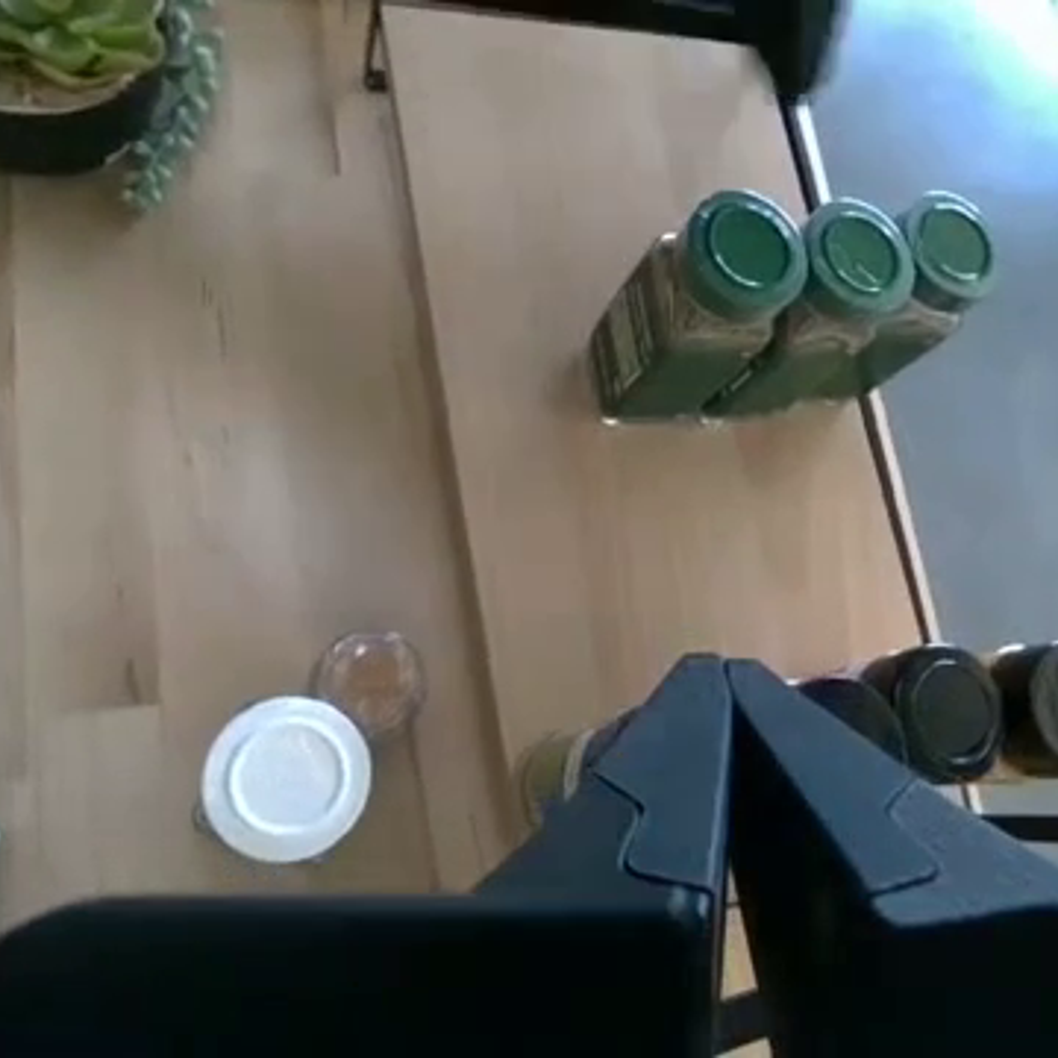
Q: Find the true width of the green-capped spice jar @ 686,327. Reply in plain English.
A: Roughly 2 inches.
